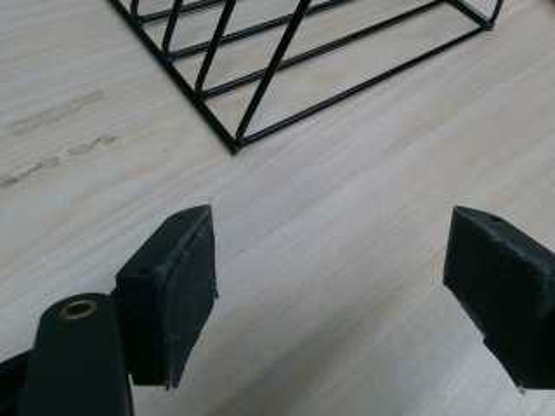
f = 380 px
### Depth reading at pixel (297, 337)?
About 12.8 centimetres.

### Is pixel (146, 295) or pixel (319, 326) the nearer one?
Pixel (146, 295).

### Camera-to-pixel (382, 331) range?
About 13.1 centimetres.

### Distance, pixel (297, 337) to pixel (382, 331)?
About 3.1 centimetres.

### Camera-wise, pixel (458, 271) or pixel (554, 141), which is closer?
Pixel (458, 271).

### How far away does pixel (117, 253) sit from the point where this was shot?
About 13.8 centimetres.

